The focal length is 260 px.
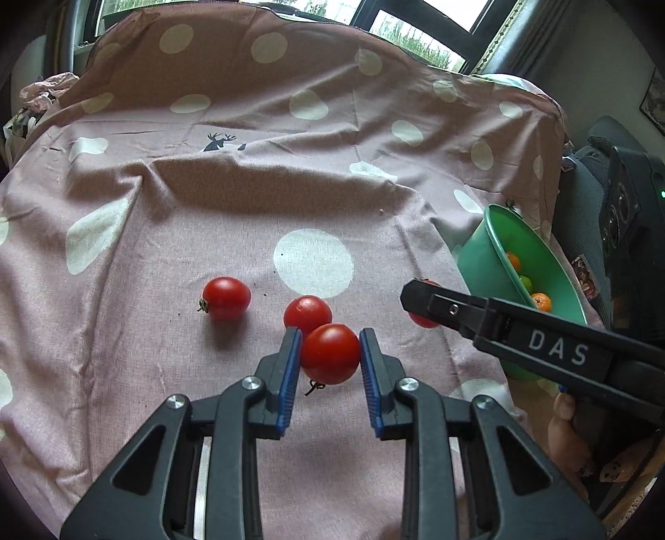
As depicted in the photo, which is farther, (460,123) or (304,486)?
(460,123)

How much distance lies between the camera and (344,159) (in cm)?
32.8

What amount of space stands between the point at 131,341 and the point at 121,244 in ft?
0.220

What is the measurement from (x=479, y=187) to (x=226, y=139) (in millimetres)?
489

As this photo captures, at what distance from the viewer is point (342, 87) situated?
0.378 meters

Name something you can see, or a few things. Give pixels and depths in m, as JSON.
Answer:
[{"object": "red tomato", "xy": [330, 353], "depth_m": 0.109}, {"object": "spotted cloth", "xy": [166, 249], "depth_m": 0.166}]

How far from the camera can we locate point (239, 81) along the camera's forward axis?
0.332 meters

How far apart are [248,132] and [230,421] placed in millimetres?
343

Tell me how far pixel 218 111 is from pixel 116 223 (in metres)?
0.277

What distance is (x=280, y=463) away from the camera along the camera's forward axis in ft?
0.366

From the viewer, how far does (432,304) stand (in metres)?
0.113

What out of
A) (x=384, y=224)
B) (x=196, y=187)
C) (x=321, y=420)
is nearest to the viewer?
(x=321, y=420)

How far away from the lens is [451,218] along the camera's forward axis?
0.308 m

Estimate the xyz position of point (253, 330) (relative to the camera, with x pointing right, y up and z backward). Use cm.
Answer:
(-5.2, -3.8, -15.8)

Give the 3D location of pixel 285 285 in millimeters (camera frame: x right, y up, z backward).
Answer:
(-36, -10, -186)

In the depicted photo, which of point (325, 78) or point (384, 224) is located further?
point (325, 78)

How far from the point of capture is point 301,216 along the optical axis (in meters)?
0.232

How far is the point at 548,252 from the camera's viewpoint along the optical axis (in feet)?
0.850
